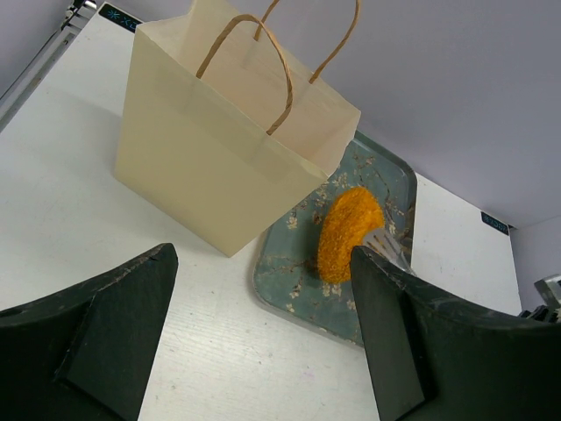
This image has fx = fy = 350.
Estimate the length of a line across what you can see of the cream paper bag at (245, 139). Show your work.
Physical size ≈ 20.6 cm
Edge pixels: (131, 60), (315, 188)
Size in pixels = sqrt((315 - 131)^2 + (188 - 60)^2) = 224 px
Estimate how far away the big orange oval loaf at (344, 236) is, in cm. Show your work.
Physical size ≈ 16.1 cm
Edge pixels: (320, 275), (371, 194)
Size in pixels = sqrt((371 - 320)^2 + (275 - 194)^2) = 96 px
Distance = focal length * physical size / size in pixels = 350 * 16.1 / 96 = 58.7 cm
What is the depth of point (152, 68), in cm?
30.7
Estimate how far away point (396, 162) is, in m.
0.798
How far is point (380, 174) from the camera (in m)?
0.764
